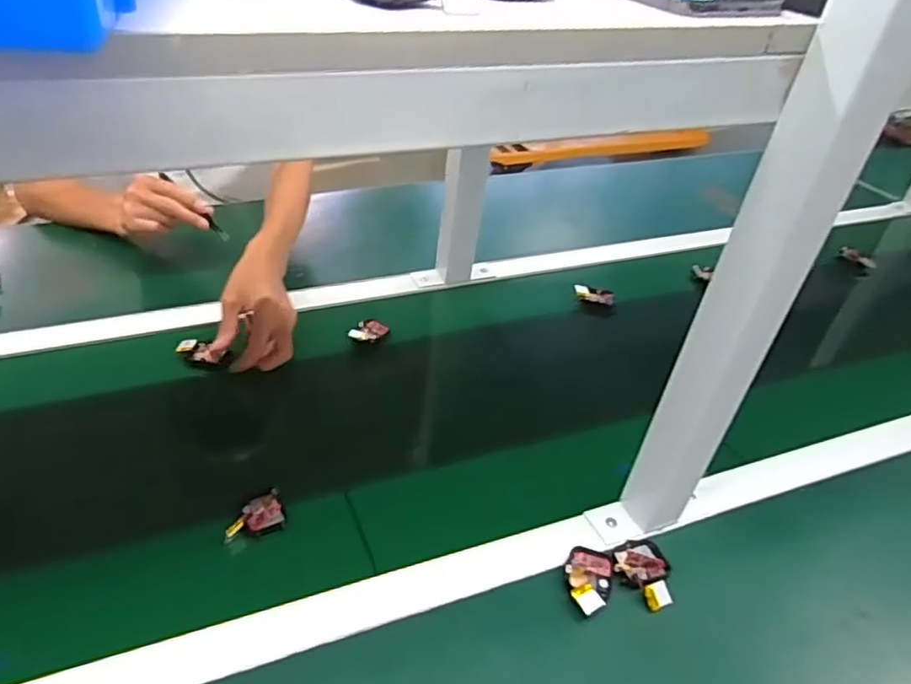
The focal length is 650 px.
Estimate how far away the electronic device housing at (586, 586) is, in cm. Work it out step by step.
Opposite edges: (588, 548), (588, 616)
Physical span ≈ 5.7 cm
Apparent span = 616 − 548 = 68 px
Distance from the camera = focal length × physical span / apparent span = 650 × 5.7 / 68 = 54.5 cm
